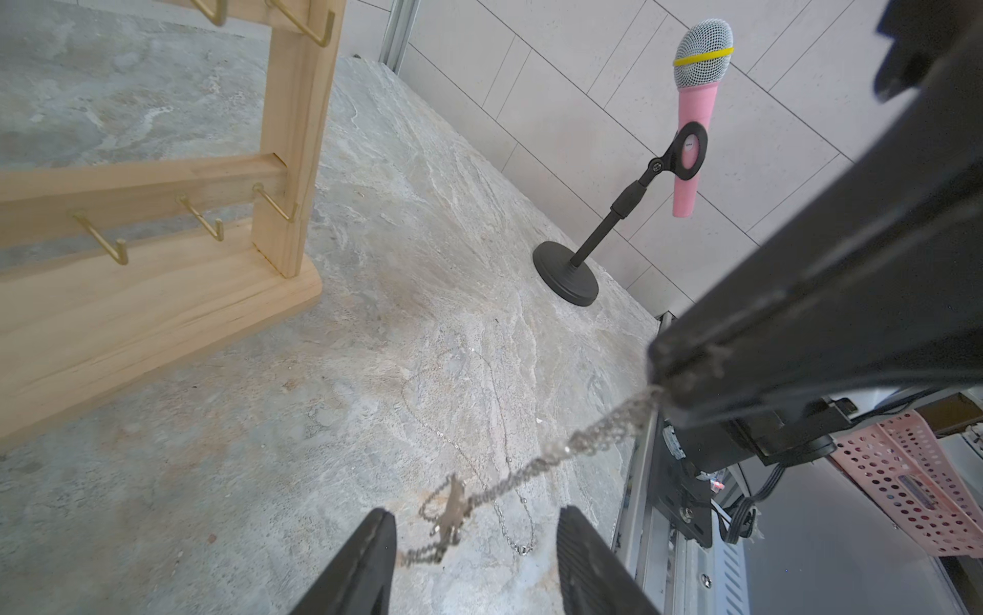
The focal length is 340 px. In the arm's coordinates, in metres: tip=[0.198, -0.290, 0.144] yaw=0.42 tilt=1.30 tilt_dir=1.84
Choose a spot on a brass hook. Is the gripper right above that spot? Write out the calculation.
Brass hook: pixel (77, 214)
Where the gripper would land: (478, 516)
Offset right in the picture ≈ -0.163 m
Offset up in the picture ≈ 0.100 m
Picture right, in the arm's axes = (cos(yaw), sin(yaw)) = (cos(0.42), sin(0.42)) = (0.913, 0.408)
Picture up, in the arm's axes = (-sin(yaw), cos(yaw)) = (-0.408, 0.913)
Move = offset right * picture right + offset up * picture up = -0.163 * (0.913, 0.408) + 0.100 * (-0.408, 0.913) = (-0.190, 0.025) m
New position = tip + move = (0.198, -0.290) + (-0.190, 0.025) = (0.008, -0.265) m
Length of the move = sqrt((-0.190)^2 + 0.025^2) = 0.192 m
Lined up (within 0.02 m)? 0.192 >= 0.02, so no
